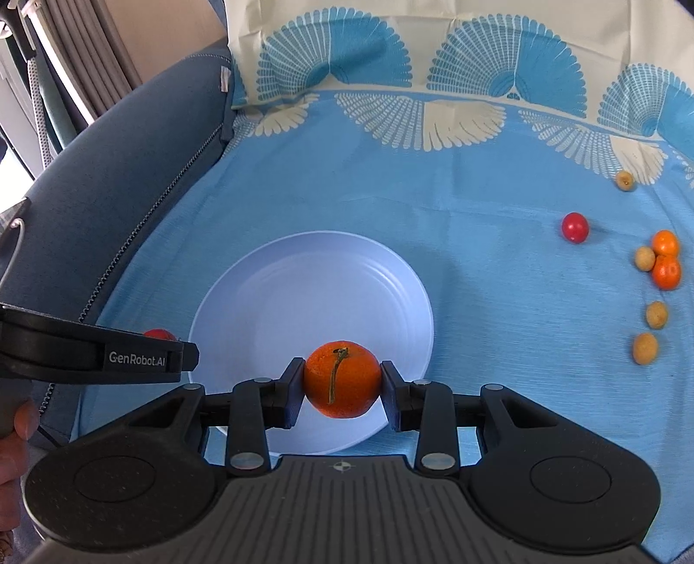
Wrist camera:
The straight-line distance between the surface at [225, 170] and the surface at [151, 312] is 22.7 cm.
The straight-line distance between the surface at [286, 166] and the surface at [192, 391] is 37.0 cm.
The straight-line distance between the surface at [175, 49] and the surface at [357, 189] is 77.5 cm.
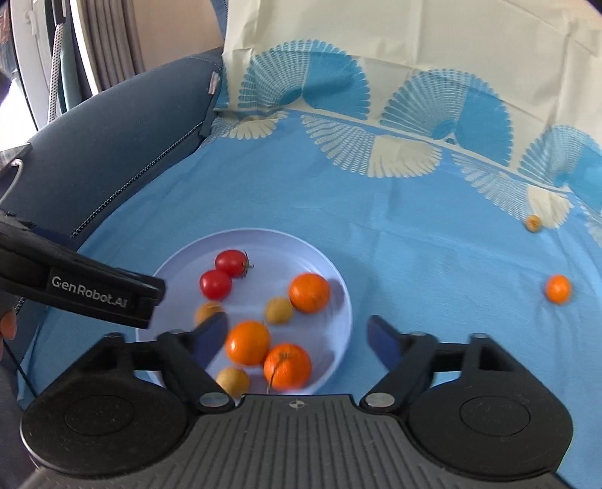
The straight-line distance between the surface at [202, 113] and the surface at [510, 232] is 58.6 cm.
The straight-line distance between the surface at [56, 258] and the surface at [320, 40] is 53.2 cm.
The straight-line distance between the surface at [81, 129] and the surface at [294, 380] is 41.2 cm.
